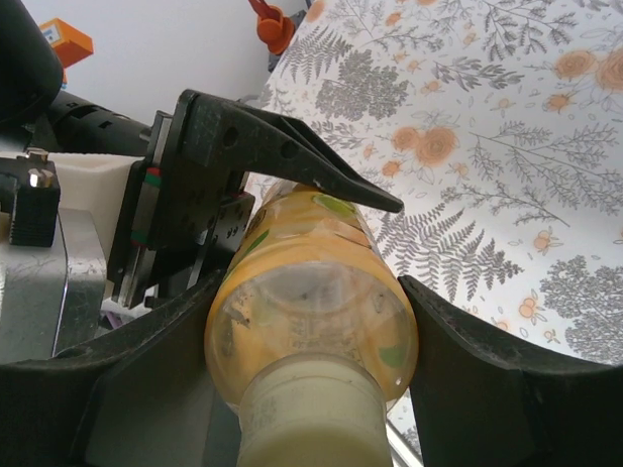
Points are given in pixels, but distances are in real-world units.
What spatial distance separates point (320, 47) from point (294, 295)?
1.934 feet

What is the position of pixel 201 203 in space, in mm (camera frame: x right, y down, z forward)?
(-48, -13, 175)

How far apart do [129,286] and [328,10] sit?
60.2 centimetres

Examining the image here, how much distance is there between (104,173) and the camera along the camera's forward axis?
0.429 feet

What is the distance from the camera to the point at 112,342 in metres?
0.08

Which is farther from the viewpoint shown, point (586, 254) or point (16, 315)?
point (586, 254)

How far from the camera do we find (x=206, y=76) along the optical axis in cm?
68.6

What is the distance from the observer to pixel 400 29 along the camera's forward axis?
51.1 centimetres

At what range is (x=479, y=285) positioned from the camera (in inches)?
14.27

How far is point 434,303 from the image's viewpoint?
0.11 m

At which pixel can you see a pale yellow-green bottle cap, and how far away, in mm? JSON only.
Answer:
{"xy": [311, 419], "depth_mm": 78}

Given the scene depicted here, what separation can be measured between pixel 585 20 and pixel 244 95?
1.783 feet

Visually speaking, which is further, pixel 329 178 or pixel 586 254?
pixel 586 254

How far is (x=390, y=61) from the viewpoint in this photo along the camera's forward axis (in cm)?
50.9

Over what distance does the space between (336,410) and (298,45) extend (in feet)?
2.19

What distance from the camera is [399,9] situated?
0.52 meters

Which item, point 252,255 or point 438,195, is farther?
point 438,195

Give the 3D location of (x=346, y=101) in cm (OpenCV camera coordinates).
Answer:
(4.9, -18.1, 54.1)
